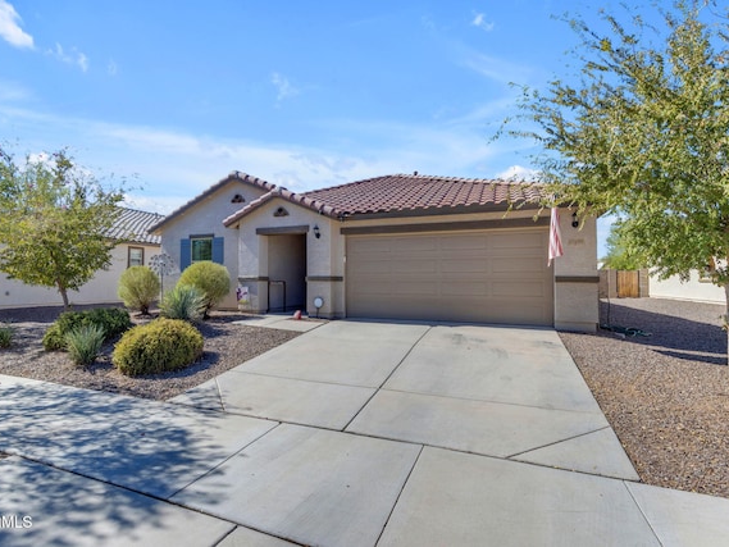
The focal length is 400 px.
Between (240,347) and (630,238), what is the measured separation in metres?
7.19

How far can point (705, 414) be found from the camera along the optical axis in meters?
4.90

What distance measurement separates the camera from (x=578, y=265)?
9.81 metres

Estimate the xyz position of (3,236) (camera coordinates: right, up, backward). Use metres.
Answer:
(-6.52, 0.67, -6.99)

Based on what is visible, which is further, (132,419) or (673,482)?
(132,419)

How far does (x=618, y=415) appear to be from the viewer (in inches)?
194

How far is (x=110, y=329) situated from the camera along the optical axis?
8.66 m

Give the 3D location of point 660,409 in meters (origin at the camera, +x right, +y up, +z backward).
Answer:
(3.63, -1.67, -5.08)

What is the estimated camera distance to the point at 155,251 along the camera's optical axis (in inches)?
802

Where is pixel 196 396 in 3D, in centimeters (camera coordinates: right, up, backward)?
(-240, -176, -565)

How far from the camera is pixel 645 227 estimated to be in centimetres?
576

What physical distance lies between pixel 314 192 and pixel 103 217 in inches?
293

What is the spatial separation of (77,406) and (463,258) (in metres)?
8.94

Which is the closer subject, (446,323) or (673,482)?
(673,482)

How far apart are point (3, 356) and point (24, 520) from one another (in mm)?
7192

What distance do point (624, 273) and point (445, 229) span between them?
1815cm

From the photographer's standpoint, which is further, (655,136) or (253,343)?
(253,343)

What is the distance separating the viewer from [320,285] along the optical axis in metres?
12.0

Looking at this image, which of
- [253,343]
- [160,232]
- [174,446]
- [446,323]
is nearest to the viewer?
[174,446]

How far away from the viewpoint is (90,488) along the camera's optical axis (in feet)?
10.8

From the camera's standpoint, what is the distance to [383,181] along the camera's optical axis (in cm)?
1645

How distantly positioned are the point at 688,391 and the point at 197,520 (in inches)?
251

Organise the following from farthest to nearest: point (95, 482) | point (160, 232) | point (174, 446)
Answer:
point (160, 232) > point (174, 446) > point (95, 482)
